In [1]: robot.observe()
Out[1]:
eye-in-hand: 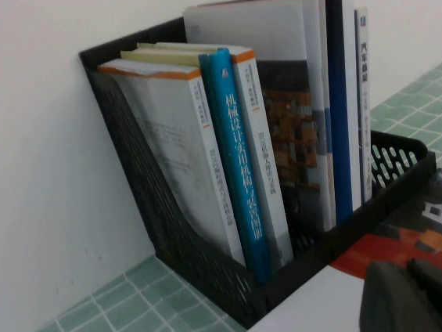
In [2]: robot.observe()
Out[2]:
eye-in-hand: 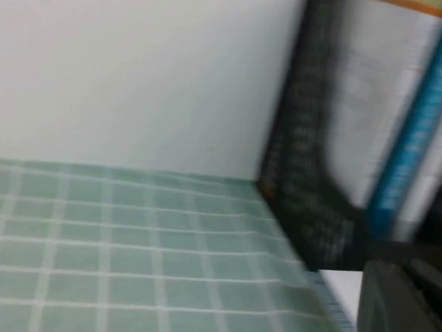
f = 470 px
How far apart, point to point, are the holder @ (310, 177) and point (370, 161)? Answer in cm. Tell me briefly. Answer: The distance is about 9.0 centimetres.
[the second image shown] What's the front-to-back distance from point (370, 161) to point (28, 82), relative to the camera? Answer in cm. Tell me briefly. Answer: 10.5 centimetres, approximately.
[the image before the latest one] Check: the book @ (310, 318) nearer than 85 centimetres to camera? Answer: Yes
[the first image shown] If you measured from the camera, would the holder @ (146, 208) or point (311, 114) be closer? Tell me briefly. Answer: Point (311, 114), it seems.
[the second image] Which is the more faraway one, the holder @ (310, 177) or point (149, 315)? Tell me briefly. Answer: The holder @ (310, 177) lies farther out.
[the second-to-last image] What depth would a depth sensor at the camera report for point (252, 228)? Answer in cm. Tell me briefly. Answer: Somewhere near 45.5 centimetres.
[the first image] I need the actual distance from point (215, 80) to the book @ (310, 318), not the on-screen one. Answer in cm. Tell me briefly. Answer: About 21.6 centimetres.
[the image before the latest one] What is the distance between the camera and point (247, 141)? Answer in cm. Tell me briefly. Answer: I'd estimate 43.1 centimetres.
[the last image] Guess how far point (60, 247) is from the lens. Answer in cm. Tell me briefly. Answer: Estimated at 44.9 centimetres.
